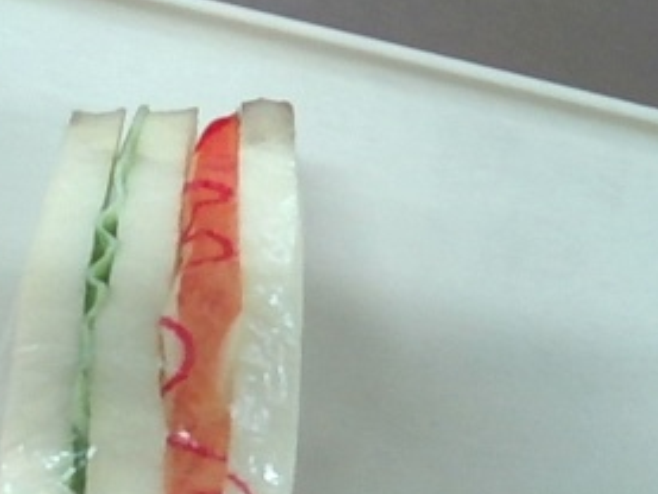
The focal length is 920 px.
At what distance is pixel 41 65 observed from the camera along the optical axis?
235 millimetres

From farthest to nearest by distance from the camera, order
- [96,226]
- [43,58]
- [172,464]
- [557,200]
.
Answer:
[557,200] → [43,58] → [96,226] → [172,464]

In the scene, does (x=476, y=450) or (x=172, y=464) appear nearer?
(x=172, y=464)

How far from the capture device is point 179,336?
130 millimetres

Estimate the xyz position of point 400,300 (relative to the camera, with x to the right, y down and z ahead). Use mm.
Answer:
(19, 15, 254)

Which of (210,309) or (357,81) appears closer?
(210,309)

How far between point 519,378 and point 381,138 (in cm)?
7.6

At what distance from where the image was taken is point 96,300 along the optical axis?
134 mm

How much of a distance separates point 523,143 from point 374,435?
8.7 centimetres

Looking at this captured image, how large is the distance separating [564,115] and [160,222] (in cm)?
14.3

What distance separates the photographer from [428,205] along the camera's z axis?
9.92 inches

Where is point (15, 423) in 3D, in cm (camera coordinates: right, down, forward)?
(-4.4, 2.5, 12.5)

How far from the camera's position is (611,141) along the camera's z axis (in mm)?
256

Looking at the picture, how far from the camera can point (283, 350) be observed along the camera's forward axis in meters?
0.130

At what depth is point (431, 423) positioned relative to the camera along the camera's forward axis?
26.0cm

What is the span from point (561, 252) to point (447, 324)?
0.115ft

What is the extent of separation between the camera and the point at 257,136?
0.500 ft
